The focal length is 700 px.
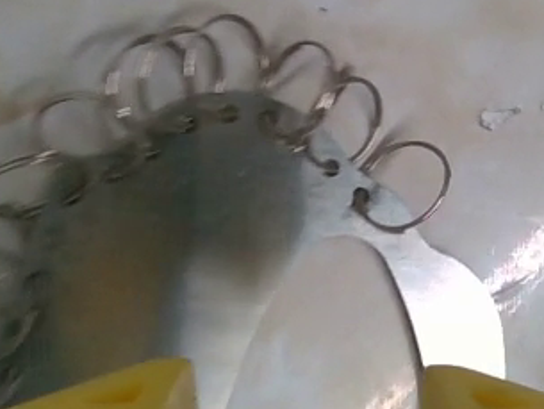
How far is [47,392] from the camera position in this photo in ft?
0.51

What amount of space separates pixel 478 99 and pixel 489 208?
0.090 ft

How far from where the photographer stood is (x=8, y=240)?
152mm

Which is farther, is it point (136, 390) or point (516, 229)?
point (516, 229)

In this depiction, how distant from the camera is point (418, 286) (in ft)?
0.56

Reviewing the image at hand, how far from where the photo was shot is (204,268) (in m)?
0.16

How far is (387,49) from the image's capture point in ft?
0.55

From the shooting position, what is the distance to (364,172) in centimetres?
16.7

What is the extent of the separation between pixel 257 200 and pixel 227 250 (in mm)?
13

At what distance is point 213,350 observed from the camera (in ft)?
0.53

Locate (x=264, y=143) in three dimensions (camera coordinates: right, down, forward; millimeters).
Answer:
(-2, -14, 162)

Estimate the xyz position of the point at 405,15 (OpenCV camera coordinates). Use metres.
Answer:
(0.033, -0.046, 0.168)

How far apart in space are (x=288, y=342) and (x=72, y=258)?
52 millimetres

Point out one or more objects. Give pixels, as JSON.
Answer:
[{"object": "keyring", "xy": [189, 213]}]

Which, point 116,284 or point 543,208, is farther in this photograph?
point 543,208

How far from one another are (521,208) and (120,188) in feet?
0.32

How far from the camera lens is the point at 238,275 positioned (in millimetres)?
162

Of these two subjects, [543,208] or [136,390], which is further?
[543,208]
